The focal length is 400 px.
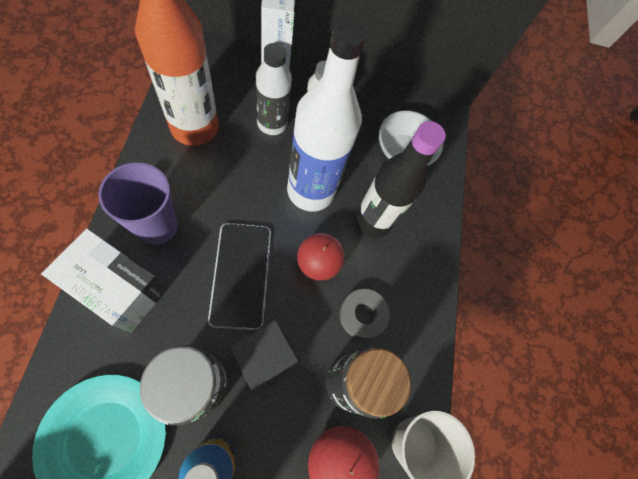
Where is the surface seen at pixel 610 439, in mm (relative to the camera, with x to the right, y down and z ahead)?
(930, 637, 1273)

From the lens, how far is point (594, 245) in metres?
1.52

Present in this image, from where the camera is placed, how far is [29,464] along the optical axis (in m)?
0.46

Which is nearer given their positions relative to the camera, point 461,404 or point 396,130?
point 396,130

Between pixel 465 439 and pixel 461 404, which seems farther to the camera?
pixel 461 404

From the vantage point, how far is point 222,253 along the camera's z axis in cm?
56.9

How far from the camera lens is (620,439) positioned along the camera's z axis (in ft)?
4.19

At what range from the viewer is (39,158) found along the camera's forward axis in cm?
134.8

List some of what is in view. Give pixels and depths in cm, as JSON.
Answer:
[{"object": "cup", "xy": [434, 447], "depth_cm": 52.1}, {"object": "plate", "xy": [98, 433], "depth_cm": 47.8}, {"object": "box", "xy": [263, 354], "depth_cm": 47.8}, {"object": "jar", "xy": [369, 382], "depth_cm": 40.3}]

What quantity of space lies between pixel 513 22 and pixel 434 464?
24.72 inches

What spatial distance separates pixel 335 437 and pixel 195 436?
0.576ft

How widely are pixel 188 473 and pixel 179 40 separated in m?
0.45

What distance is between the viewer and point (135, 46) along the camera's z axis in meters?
1.56

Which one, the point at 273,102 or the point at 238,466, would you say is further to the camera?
the point at 273,102

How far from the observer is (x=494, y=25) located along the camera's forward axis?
0.60m

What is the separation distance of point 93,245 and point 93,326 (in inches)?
4.49

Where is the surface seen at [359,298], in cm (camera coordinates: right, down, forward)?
(5.7, 8.2, 56.2)

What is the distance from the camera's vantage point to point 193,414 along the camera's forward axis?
1.272ft
